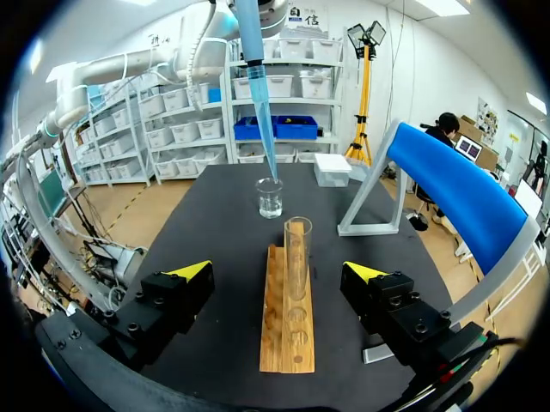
Depth check: is point (380, 87) in front of point (363, 343) from the camera's point of view? Write 1 for yes and 0 for no.
Answer:
0
hey which is further back, point (228, 348) or point (350, 53)
Use a full sentence.
Answer:
Looking at point (228, 348) and point (350, 53), the one further back is point (350, 53).
How far are point (199, 136) and point (350, 53) from each other? Use a full sentence.
Answer:
Measured in 3D, the distance from point (199, 136) to point (350, 53) is 7 ft.
How far is point (320, 60) from point (129, 168)? Use a full sentence.
Answer:
The direct distance between point (320, 60) and point (129, 168) works out to 10 ft.
